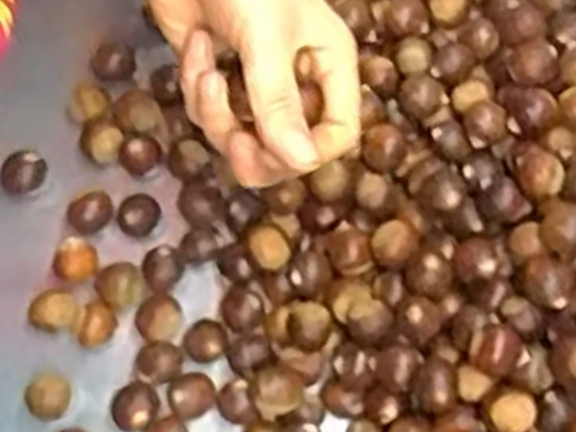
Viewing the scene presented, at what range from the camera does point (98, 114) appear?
55.8cm

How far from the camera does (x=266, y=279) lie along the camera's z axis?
20.95 inches

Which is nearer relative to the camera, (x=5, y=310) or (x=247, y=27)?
(x=247, y=27)

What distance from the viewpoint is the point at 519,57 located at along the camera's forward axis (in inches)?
20.24

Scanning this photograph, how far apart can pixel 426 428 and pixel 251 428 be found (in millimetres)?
84

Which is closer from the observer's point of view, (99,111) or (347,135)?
(347,135)

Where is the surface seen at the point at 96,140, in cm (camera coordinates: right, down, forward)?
(-9.8, -3.9, 54.8)

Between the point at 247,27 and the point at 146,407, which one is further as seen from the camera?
the point at 146,407

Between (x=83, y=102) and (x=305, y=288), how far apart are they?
0.507 ft

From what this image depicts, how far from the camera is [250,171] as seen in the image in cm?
45.7

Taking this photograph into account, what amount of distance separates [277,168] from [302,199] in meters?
0.09

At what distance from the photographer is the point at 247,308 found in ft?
1.71

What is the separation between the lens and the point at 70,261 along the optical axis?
20.93 inches

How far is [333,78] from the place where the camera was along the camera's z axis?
1.530 feet

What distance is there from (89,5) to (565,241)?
0.30 metres

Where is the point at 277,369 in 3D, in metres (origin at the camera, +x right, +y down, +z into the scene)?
(-0.005, 0.072, 0.502)

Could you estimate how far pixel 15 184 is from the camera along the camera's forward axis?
1.803 ft

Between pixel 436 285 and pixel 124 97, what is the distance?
195 mm

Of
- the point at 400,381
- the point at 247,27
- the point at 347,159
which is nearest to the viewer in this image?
the point at 247,27

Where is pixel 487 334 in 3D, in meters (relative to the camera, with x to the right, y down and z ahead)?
(0.089, 0.053, 0.465)

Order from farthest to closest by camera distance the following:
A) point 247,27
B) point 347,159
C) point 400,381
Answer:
point 347,159, point 400,381, point 247,27

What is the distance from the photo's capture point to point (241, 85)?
17.76 inches

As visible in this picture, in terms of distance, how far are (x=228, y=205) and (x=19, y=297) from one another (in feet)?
0.39
